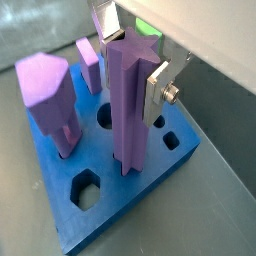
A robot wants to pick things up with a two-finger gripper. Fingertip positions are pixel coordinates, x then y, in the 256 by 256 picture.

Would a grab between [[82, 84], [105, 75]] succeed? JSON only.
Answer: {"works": true}

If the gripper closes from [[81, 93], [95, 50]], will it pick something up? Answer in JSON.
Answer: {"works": true}

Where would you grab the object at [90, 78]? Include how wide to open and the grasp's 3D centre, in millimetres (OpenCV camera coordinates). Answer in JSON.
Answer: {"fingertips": [[77, 75], [100, 64]], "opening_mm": 44, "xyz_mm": [-64, -78, 279]}

